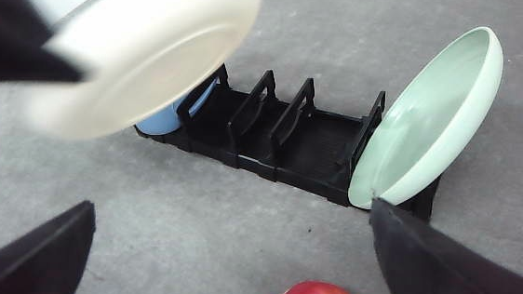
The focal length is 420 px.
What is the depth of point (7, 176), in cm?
62.5
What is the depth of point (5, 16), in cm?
22.9
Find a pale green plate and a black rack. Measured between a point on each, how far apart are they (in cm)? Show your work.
Pale green plate: at (441, 109), depth ≈ 41.9 cm
Black rack: at (298, 145), depth ≈ 52.7 cm
Difference in the image plane ≈ 13.3 cm
Depth difference = 52.7 - 41.9 = 10.8 cm
Total distance = √(difference in the image plane² + depth difference²) = √(13.3² + 10.8²) = 17.1 cm
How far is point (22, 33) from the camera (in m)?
0.234
